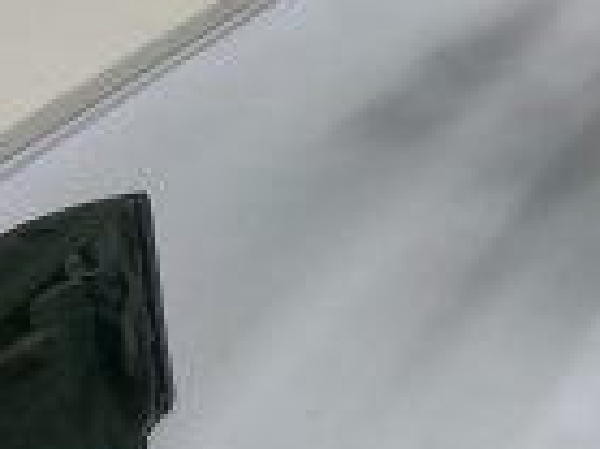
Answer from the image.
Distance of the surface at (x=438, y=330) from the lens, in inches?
9.8
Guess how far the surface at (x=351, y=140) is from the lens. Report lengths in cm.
30.3
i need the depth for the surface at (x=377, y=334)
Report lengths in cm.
24.7
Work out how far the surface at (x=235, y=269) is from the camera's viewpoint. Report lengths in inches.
10.2
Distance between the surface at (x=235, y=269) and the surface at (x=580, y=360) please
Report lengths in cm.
9.5
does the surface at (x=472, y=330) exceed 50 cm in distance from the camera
No.
